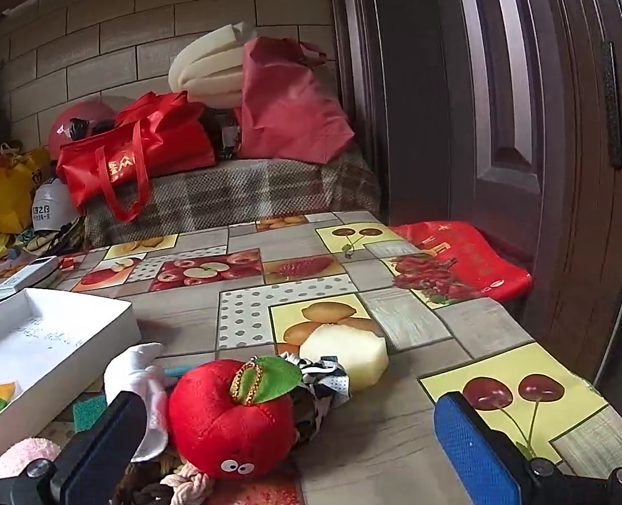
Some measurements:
**Which one is less deep in the scene, point (143,246) or point (335,262)? Tell me briefly.**
That would be point (335,262).

**i need the depth for point (368,112)
Give it in metres. Tell me briefly.**
I'd estimate 0.848 m.

**Find the distance between point (303,88) and the camera. Give it in metres. Tell me briefly.**
Estimated at 0.748 m.

